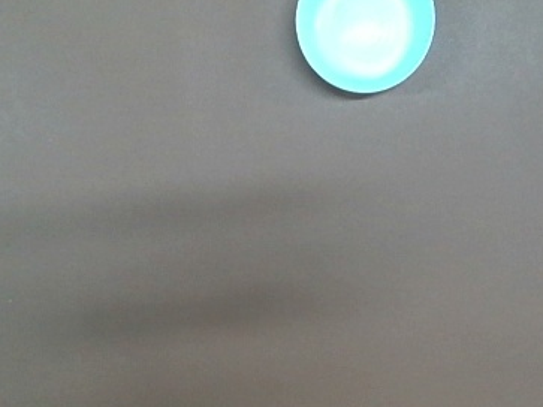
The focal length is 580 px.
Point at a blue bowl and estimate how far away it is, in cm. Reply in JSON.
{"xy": [364, 8], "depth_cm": 53.6}
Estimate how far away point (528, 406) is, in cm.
62.1
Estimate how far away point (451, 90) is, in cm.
55.1
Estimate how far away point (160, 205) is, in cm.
58.0
